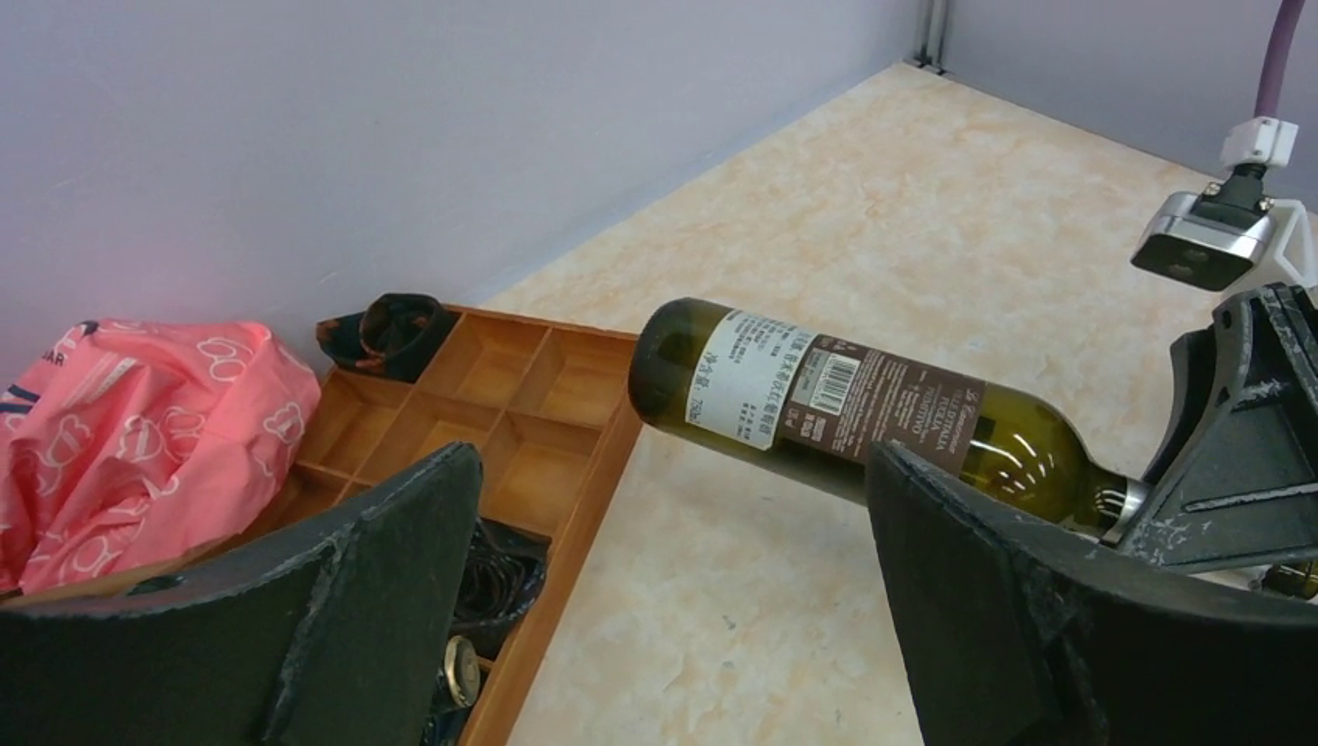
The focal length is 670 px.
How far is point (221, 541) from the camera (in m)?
0.45
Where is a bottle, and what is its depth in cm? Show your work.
Position in the image: (771, 392)
Opposite edges: (633, 357), (1138, 505)
Apparent size = √((1138 - 633)² + (505 - 357)²) = 526 px
Real size ≈ 22.9 cm
Depth = focal length · real size / apparent size = 670 · 22.9 / 526 = 29.2 cm
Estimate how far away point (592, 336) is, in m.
0.54
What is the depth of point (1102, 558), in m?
0.09
